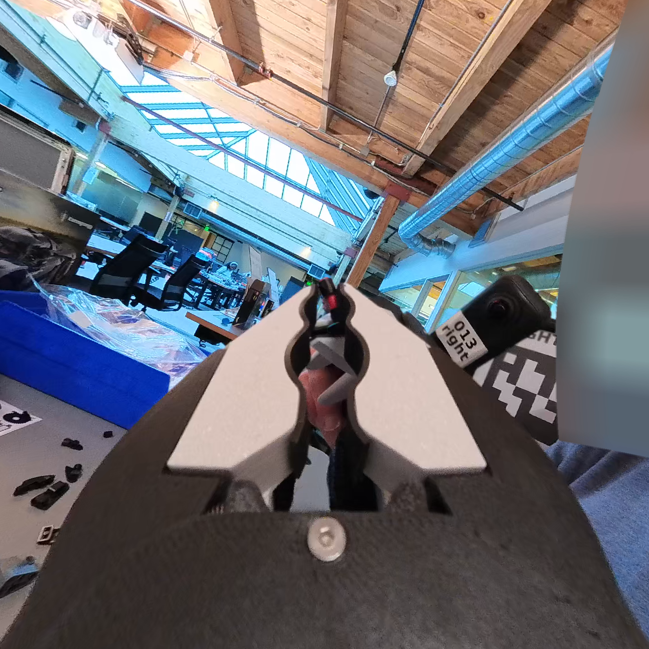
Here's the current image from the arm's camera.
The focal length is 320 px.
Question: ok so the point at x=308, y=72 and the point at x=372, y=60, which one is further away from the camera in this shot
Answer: The point at x=308, y=72

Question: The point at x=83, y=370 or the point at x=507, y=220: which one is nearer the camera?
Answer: The point at x=83, y=370

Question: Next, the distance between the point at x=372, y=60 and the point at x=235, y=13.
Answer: ~157 centimetres

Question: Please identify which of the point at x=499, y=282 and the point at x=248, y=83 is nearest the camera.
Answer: The point at x=499, y=282

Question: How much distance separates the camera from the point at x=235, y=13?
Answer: ~325 centimetres

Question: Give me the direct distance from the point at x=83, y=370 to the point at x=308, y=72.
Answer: ~432 centimetres

